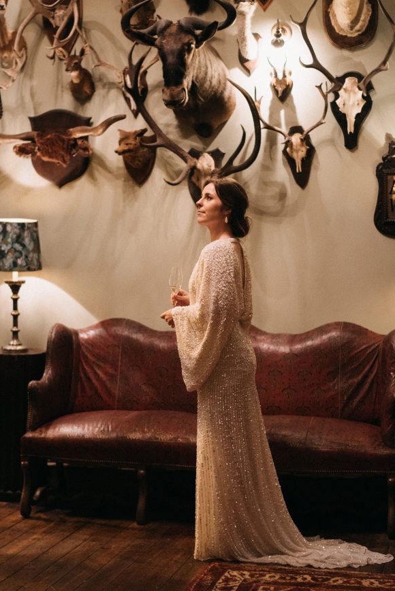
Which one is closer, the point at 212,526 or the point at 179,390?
the point at 212,526

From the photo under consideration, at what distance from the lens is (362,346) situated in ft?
16.4

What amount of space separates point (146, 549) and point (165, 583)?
519 millimetres

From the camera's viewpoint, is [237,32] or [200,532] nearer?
[200,532]

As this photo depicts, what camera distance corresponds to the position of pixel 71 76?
5.57 m

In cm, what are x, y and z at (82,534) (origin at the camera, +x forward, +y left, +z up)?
(453, 61, -126)

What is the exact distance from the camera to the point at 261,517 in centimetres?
410

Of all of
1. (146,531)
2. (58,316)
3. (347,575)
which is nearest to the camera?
(347,575)

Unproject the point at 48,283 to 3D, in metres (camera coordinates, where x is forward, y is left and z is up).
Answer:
(5.68, 0.98, 0.08)

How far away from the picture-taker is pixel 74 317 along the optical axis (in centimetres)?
565

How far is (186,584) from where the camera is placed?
377 cm

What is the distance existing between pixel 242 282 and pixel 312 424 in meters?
1.04

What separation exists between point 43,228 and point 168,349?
3.98 ft

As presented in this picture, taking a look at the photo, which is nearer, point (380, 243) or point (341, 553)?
point (341, 553)

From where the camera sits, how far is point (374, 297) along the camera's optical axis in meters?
5.18

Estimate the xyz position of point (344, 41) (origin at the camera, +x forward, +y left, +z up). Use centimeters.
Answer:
(514, -87, 151)

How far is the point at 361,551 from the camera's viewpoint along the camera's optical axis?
418 cm

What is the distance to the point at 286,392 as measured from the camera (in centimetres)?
505

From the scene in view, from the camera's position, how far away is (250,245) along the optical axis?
535 centimetres

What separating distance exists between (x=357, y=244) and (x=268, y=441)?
1.38 metres

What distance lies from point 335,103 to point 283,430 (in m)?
1.98

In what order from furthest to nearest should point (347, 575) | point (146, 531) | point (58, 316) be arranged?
point (58, 316)
point (146, 531)
point (347, 575)

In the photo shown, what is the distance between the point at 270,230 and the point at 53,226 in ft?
4.73
